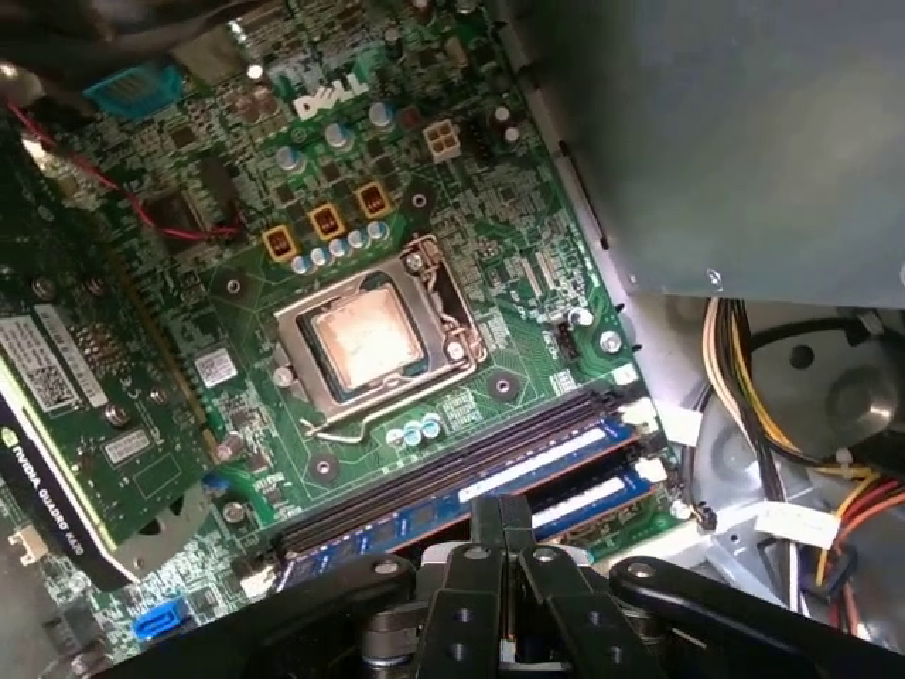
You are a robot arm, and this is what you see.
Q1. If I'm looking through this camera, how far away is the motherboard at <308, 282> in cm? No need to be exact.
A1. 20

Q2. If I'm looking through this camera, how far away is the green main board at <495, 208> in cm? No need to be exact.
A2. 20

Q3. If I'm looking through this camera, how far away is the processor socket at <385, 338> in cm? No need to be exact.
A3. 20

